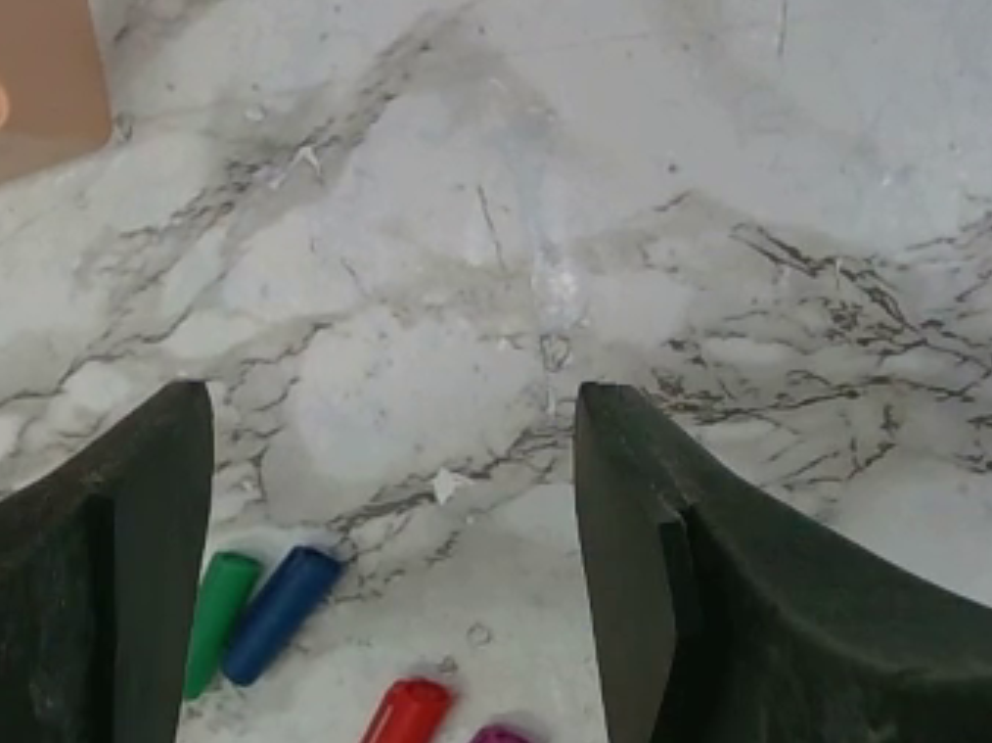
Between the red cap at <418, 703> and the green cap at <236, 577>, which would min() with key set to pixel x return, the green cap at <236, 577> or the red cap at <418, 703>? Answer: the green cap
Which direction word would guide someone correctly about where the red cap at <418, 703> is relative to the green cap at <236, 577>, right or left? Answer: right
